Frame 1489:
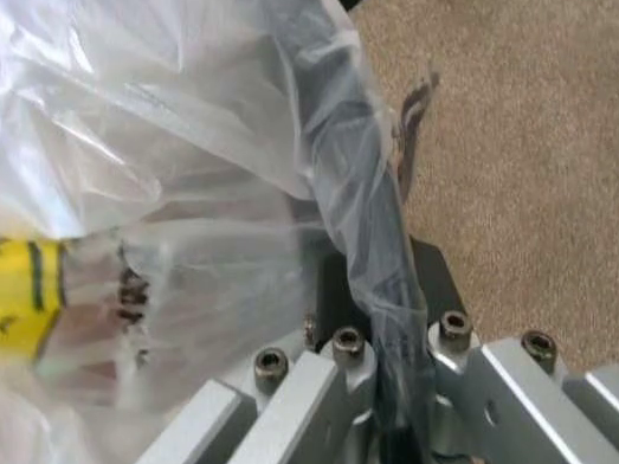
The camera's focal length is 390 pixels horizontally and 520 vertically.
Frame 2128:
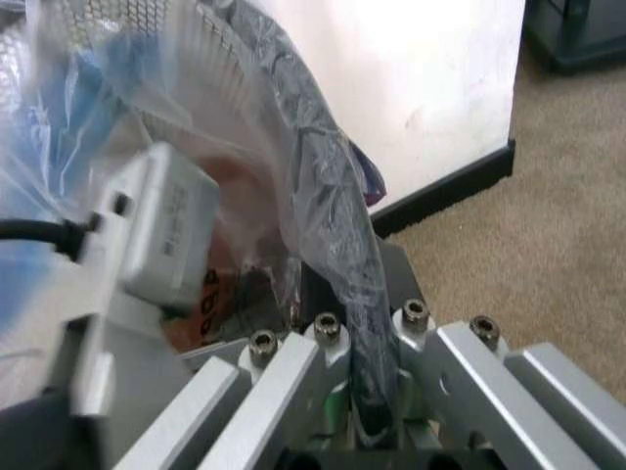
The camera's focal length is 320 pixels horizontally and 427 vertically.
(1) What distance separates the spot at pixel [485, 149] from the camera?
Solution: 54.6 centimetres
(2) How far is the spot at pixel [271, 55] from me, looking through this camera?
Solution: 11.5 centimetres
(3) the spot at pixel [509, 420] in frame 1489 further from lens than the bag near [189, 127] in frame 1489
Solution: Nope
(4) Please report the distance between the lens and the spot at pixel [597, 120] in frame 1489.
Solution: 34.2 centimetres
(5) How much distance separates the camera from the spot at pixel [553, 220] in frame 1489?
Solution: 34.4 centimetres
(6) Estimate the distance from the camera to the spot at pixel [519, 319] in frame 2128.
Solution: 43.3 centimetres
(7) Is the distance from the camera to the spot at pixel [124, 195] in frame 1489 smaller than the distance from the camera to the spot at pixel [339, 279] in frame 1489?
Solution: Nope
